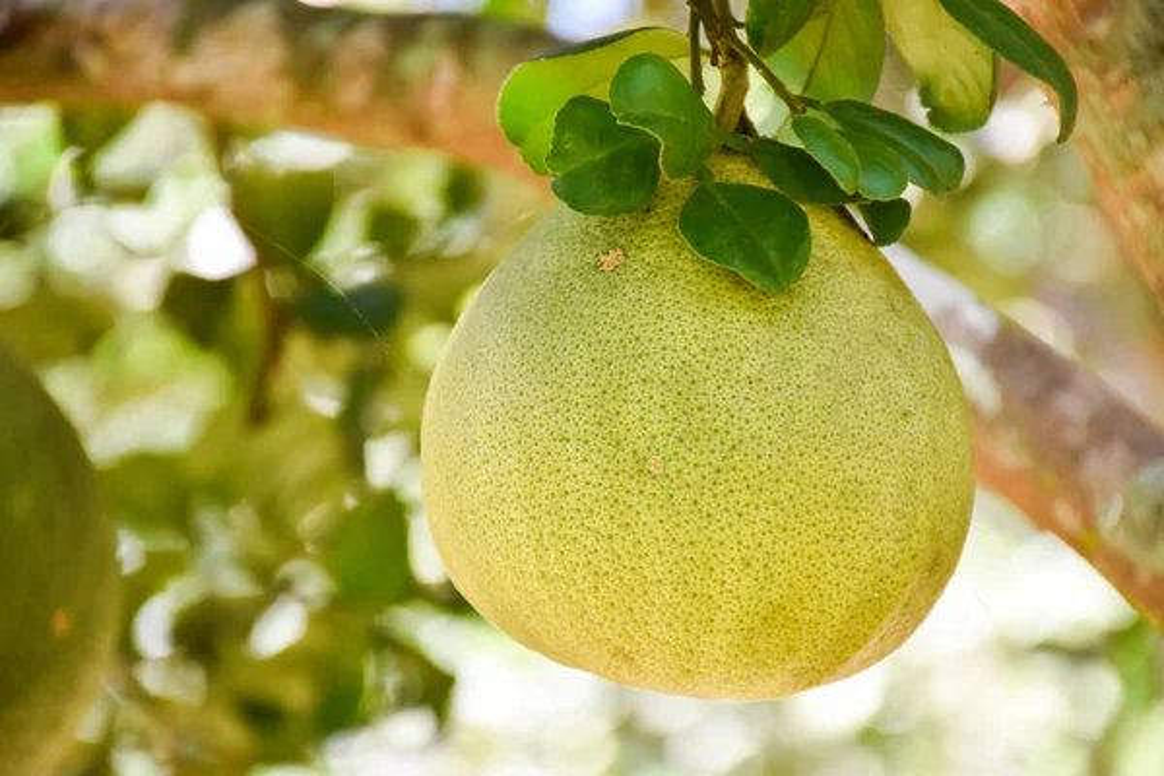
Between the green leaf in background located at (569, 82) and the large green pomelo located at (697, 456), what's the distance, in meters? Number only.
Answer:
0.147
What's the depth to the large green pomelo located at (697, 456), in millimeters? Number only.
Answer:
627
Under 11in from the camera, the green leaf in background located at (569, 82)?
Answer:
No.
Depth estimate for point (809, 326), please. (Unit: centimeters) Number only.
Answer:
65.0
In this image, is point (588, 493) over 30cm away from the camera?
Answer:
Yes.
